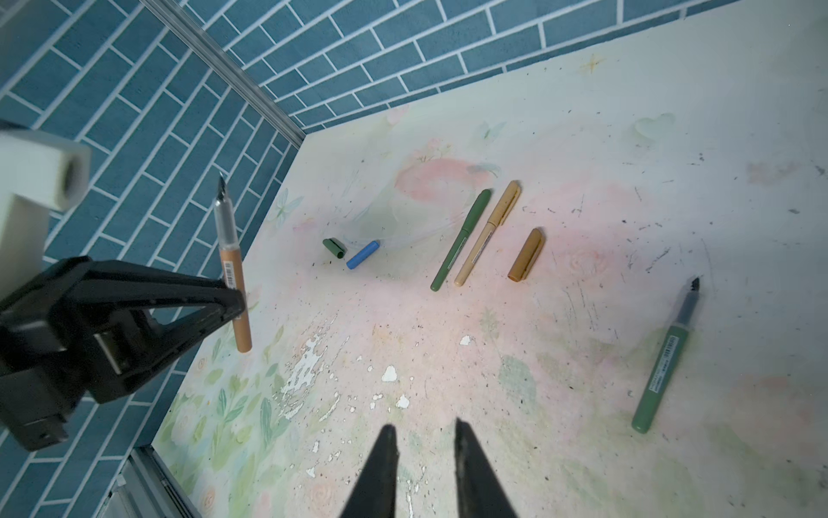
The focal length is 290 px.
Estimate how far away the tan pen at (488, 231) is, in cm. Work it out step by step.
Real size ≈ 13.8 cm
Opposite edges: (457, 286), (517, 184)
Size in pixels = √((517 - 457)² + (286 - 184)²) = 118 px
Depth = focal length × real size / size in pixels = 290 × 13.8 / 118 = 33.9 cm
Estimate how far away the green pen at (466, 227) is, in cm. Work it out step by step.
Real size ≈ 14.1 cm
Opposite edges: (432, 290), (488, 189)
Size in pixels = √((488 - 432)² + (290 - 189)²) = 115 px
Depth = focal length × real size / size in pixels = 290 × 14.1 / 115 = 35.6 cm
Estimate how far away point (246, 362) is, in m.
0.498
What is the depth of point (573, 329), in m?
0.269
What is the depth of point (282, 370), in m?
0.445
